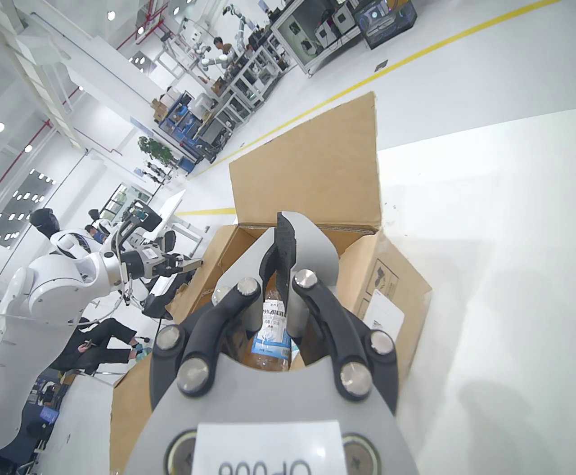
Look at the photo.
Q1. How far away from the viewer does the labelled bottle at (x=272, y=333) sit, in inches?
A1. 14.0 in

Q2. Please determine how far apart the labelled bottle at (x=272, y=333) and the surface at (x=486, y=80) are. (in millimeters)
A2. 1724 mm

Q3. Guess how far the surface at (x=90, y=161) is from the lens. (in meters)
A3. 5.633 m

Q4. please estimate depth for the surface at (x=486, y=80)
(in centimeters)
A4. 109.6 cm

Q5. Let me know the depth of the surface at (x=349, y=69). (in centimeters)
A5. 251.4 cm

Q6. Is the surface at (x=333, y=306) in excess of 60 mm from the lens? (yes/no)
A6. yes

